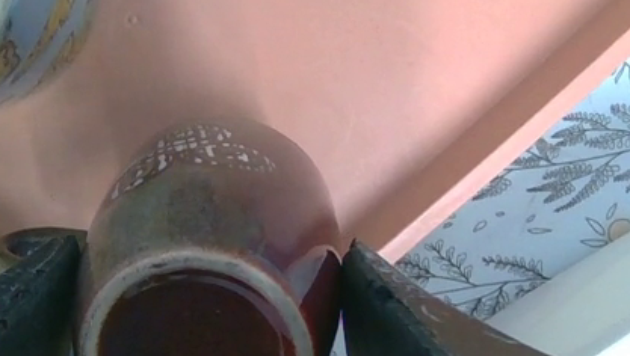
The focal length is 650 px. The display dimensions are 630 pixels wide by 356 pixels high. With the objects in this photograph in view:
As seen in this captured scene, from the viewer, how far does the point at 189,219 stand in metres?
0.11

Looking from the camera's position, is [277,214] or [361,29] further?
[361,29]

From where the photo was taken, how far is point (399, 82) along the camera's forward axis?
22.9 centimetres

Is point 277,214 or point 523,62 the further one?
point 523,62

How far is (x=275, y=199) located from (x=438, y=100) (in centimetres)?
11.9

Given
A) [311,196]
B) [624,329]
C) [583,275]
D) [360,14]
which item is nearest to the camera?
[311,196]

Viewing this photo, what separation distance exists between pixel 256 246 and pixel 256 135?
0.05 metres

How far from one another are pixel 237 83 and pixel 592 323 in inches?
5.20

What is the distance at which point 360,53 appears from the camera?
22.5 centimetres

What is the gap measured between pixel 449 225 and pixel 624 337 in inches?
3.25

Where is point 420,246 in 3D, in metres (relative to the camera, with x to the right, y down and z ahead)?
(0.039, 0.026, 0.259)

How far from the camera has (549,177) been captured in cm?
26.4

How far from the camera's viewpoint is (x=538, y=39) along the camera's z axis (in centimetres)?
23.6

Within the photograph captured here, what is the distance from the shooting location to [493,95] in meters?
0.23

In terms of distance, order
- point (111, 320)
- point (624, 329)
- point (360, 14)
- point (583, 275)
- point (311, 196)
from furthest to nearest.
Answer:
point (583, 275)
point (360, 14)
point (624, 329)
point (311, 196)
point (111, 320)

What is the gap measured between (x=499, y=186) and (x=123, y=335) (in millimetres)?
186

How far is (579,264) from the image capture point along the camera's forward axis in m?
0.26

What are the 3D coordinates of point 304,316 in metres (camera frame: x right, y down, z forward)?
(-0.002, 0.023, 0.111)

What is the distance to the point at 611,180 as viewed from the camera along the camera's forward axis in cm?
27.0

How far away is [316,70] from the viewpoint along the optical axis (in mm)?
223

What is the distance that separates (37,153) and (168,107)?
4.7cm

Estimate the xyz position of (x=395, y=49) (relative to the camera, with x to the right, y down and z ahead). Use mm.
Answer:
(26, -44, 227)
